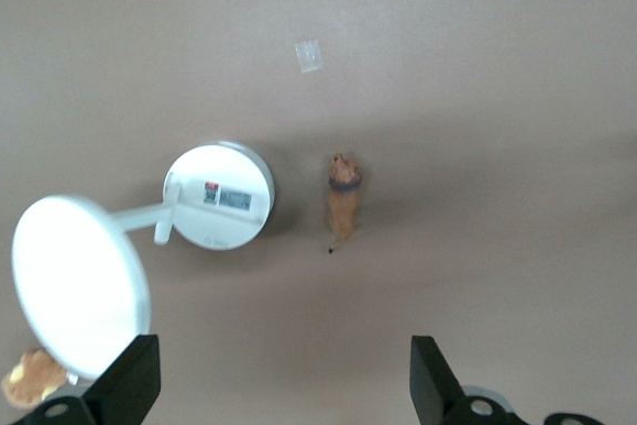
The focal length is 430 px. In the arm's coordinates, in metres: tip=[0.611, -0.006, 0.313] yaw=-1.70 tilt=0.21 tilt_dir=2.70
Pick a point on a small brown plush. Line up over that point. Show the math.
Small brown plush: at (346, 180)
Where the gripper would land: (322, 157)
Error right in the picture ≈ 0.025 m
Error up in the picture ≈ -0.007 m
Picture right, in the arm's axes = (cos(yaw), sin(yaw)) = (cos(-1.70), sin(-1.70)) = (-0.129, -0.992)
Picture up, in the arm's axes = (-sin(yaw), cos(yaw)) = (0.992, -0.129)
Move = error right × picture right + error up × picture up = 0.025 × (-0.129, -0.992) + (-0.007) × (0.992, -0.129) = (-0.010, -0.024) m
New position = tip + move = (0.611, -0.006) + (-0.010, -0.024) = (0.601, -0.030) m
Length of the move = √((-0.010)² + (-0.024)²) = 0.026 m
Lined up to begin with (within 0.02 m)? 0.026 ≥ 0.02, so no
